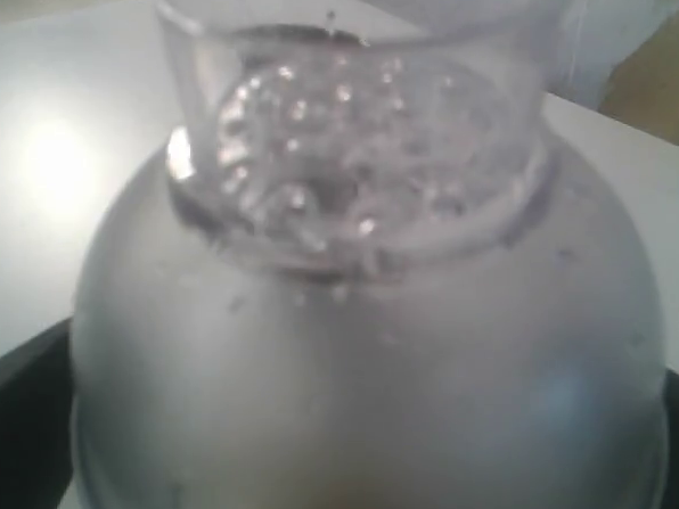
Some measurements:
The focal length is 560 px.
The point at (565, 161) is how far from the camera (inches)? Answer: Estimated at 16.7 inches.
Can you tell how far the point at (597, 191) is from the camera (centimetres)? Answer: Close to 39.2 centimetres.
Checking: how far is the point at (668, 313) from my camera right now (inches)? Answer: The point at (668, 313) sits about 12.0 inches away.
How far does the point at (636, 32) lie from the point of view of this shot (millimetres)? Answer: 480 millimetres from the camera.
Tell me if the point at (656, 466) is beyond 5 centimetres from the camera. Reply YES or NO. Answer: YES
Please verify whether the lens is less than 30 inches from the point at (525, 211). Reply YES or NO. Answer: YES
